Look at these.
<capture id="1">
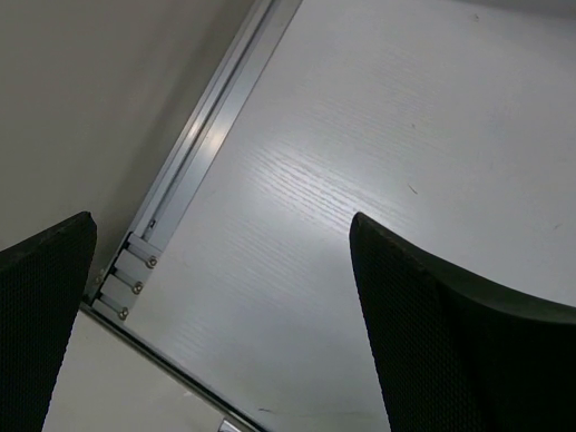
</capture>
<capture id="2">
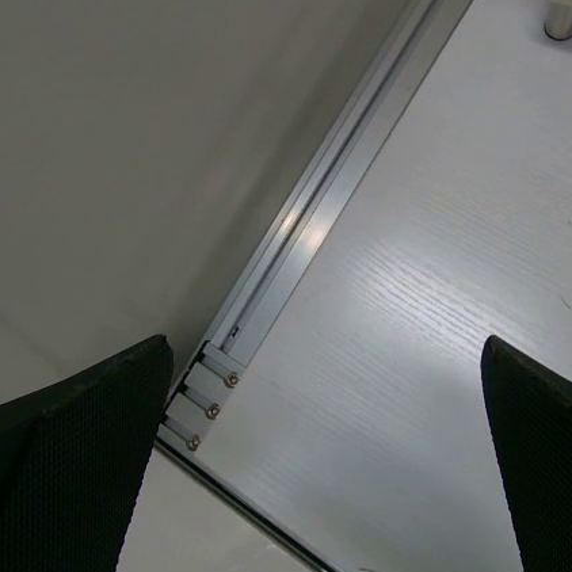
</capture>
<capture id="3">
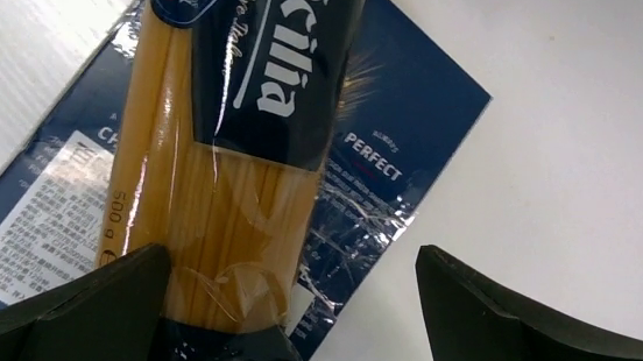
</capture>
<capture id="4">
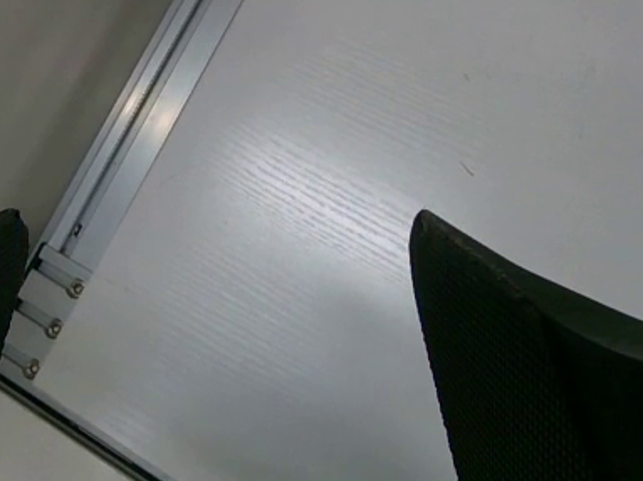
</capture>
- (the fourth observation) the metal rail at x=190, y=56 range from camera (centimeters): 44.8
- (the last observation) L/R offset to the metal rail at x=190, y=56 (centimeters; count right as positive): -3.0
